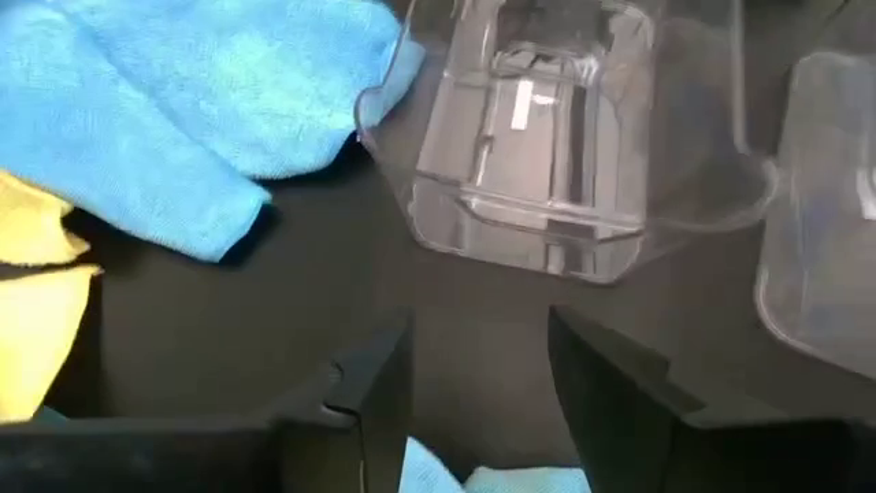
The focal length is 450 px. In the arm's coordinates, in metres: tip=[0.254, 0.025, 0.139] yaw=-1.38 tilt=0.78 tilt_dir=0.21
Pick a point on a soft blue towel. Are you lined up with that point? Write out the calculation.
Soft blue towel: pixel (166, 93)
Where the gripper would land if it went straight down: (463, 394)
Offset right in the image ≈ -0.183 m
Offset up in the image ≈ 0.173 m
Image right, in the arm's axes = (cos(yaw), sin(yaw)) = (cos(-1.38), sin(-1.38)) = (0.190, -0.982)
Image up, in the arm's axes = (-sin(yaw), cos(yaw)) = (0.982, 0.190)
Move = offset right × image right + offset up × image up = -0.183 × (0.190, -0.982) + 0.173 × (0.982, 0.190) = (0.135, 0.213) m
Goal = tip + move = (0.254, 0.025) + (0.135, 0.213) = (0.389, 0.238) m
Distance to move = √(0.135² + 0.213²) = 0.252 m
Lined up (within 0.02 m)? 0.252 ≥ 0.02, so no
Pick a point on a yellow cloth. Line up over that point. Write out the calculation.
Yellow cloth: pixel (37, 244)
Where the gripper would land if it went straight down: (463, 394)
Offset right in the image ≈ -0.244 m
Offset up in the image ≈ 0.079 m
Image right, in the arm's axes = (cos(yaw), sin(yaw)) = (cos(-1.38), sin(-1.38)) = (0.190, -0.982)
Image up, in the arm's axes = (-sin(yaw), cos(yaw)) = (0.982, 0.190)
Move = offset right × image right + offset up × image up = -0.244 × (0.190, -0.982) + 0.079 × (0.982, 0.190) = (0.031, 0.255) m
Goal = tip + move = (0.254, 0.025) + (0.031, 0.255) = (0.285, 0.280) m
Distance to move = √(0.031² + 0.255²) = 0.257 m
Lined up before the move (within 0.02 m)? 0.257 ≥ 0.02, so no
